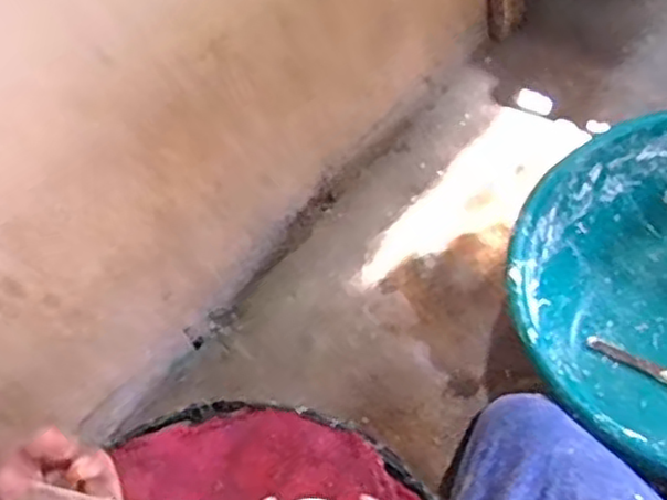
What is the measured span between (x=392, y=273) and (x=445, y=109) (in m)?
0.294

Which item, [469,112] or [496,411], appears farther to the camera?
[469,112]

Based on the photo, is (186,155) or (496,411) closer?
(496,411)

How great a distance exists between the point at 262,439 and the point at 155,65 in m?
0.375

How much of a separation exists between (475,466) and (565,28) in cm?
78.9

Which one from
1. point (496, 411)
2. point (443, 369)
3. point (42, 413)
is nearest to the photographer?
point (496, 411)

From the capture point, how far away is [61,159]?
0.744 meters

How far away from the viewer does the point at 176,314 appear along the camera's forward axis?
0.937 metres

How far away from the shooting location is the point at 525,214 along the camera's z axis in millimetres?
809

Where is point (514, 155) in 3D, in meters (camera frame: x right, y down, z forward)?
(0.257, -0.135, 1.103)

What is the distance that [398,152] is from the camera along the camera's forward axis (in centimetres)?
111.2

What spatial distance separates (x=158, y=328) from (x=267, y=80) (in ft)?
0.994

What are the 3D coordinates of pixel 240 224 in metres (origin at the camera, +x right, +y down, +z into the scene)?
(-0.107, -0.030, 0.960)

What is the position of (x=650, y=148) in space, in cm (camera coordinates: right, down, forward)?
(36.4, -11.7, 87.1)

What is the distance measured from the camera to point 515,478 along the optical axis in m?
0.629

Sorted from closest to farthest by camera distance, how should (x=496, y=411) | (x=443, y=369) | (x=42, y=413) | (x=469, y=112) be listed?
(x=496, y=411), (x=42, y=413), (x=443, y=369), (x=469, y=112)

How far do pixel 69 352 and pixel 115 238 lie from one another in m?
0.123

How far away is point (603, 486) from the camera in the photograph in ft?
2.005

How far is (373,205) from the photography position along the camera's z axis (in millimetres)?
1070

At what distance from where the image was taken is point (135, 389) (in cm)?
91.9

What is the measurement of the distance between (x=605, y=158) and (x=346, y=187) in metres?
0.358

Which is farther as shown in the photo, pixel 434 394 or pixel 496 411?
pixel 434 394

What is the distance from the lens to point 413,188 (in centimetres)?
108.8
